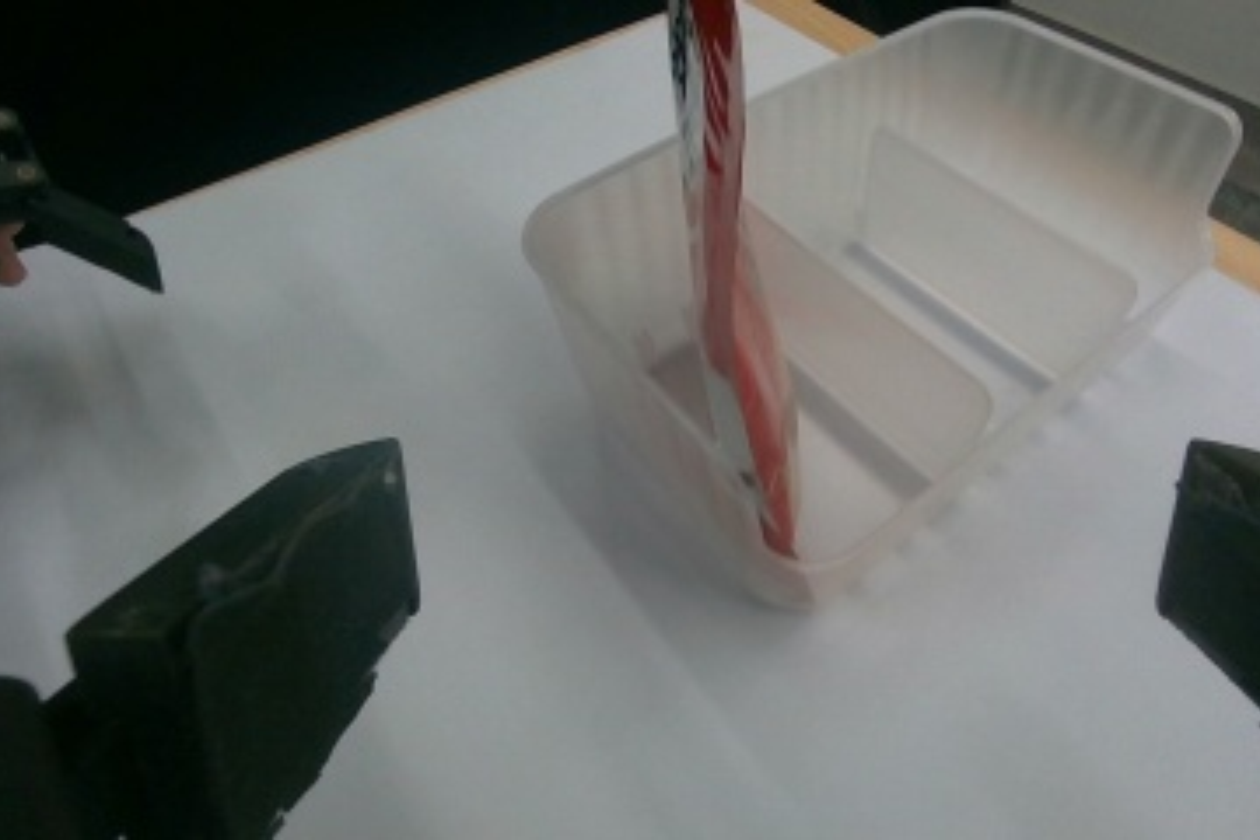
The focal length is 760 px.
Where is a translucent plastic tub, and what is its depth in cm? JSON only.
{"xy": [1048, 187], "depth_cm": 33.3}
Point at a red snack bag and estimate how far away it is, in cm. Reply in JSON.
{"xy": [750, 393], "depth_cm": 16.2}
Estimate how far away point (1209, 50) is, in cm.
139.1
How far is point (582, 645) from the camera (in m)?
0.253
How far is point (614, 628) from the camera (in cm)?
25.7
